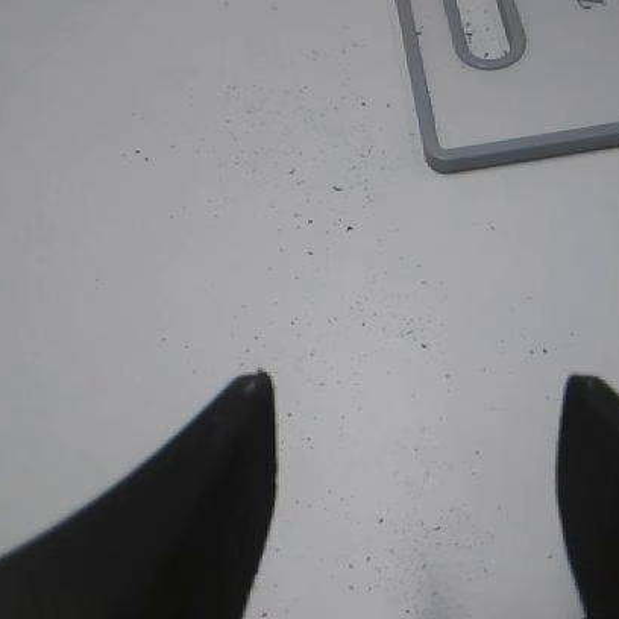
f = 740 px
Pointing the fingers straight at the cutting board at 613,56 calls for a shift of 111 millimeters right and 19 millimeters up.
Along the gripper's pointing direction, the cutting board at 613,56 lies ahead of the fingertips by 318 millimeters.
